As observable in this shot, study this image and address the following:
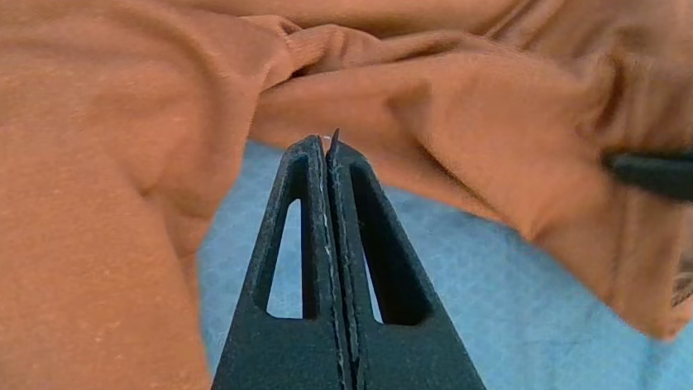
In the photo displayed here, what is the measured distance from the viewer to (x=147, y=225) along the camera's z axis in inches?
6.20

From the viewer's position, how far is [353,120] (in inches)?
8.12

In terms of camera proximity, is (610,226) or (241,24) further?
(610,226)

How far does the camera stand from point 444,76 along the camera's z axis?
19.8cm

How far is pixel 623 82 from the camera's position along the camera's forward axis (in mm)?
224

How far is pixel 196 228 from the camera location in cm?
18.6

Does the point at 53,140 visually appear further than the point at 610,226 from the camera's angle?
No

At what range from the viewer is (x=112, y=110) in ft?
0.48

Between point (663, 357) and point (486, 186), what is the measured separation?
174mm

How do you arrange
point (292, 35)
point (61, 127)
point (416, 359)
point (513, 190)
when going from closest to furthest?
1. point (416, 359)
2. point (61, 127)
3. point (292, 35)
4. point (513, 190)

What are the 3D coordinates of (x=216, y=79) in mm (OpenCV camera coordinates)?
(-39, -35, 158)

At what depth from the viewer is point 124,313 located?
6.31 inches

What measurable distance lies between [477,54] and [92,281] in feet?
0.51

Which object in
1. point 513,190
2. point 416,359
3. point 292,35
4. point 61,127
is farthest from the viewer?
point 513,190

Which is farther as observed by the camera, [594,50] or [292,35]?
[594,50]

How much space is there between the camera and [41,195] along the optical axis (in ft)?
0.47

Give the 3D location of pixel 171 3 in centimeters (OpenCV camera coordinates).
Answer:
(-5.3, -5.7, 15.5)

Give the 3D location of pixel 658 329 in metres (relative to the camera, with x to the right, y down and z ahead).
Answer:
(0.123, 0.053, 0.235)

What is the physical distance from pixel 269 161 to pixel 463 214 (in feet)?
0.31

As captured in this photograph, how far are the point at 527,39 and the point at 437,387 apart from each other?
0.20 m

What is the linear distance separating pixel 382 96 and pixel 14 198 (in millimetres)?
126

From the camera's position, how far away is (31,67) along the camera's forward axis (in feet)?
0.44

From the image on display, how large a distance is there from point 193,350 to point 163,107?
0.08m
